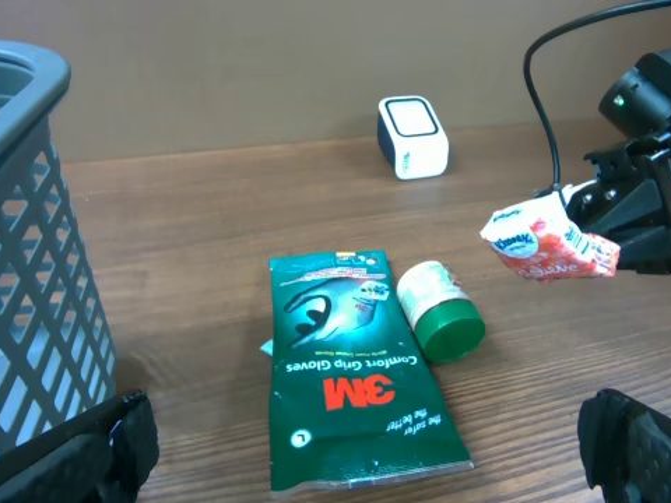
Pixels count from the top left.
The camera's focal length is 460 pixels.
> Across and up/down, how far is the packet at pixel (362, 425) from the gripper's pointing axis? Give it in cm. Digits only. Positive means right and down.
[-0.9, 19.3]
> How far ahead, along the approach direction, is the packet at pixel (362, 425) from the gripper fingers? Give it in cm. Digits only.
17.7
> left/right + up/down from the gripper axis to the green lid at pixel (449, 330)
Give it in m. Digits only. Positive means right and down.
[0.069, 0.177]
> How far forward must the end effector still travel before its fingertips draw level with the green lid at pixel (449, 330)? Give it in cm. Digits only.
27.6
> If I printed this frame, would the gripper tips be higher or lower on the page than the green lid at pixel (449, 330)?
lower
